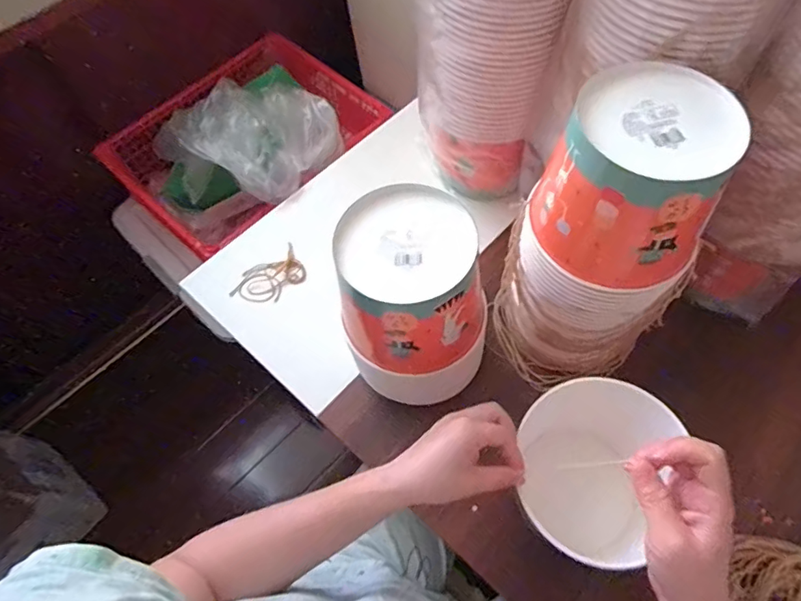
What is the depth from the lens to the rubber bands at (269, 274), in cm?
69.7
